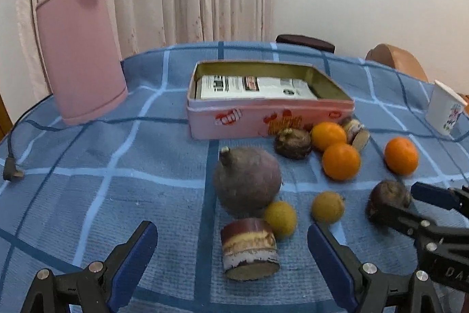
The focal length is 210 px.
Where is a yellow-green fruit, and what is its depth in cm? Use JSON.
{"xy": [280, 215], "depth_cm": 13.6}
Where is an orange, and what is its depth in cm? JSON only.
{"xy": [341, 161], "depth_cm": 17.0}
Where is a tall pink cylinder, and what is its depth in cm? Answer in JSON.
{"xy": [80, 55], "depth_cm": 21.3}
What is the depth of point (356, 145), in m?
0.208
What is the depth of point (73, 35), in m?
0.185
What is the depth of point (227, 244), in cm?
11.6
